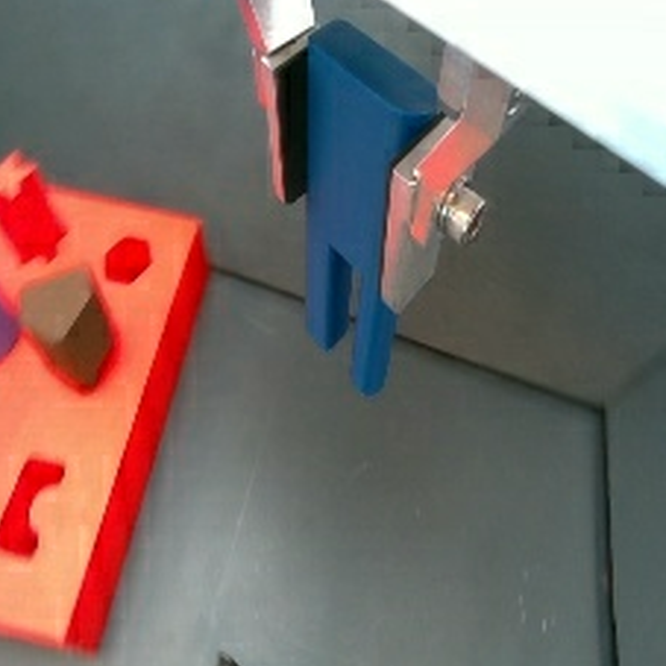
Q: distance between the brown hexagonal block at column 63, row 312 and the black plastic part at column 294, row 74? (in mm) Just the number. 203
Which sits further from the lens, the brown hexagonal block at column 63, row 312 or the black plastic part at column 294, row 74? brown hexagonal block
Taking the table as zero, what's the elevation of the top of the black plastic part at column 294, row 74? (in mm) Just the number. 247
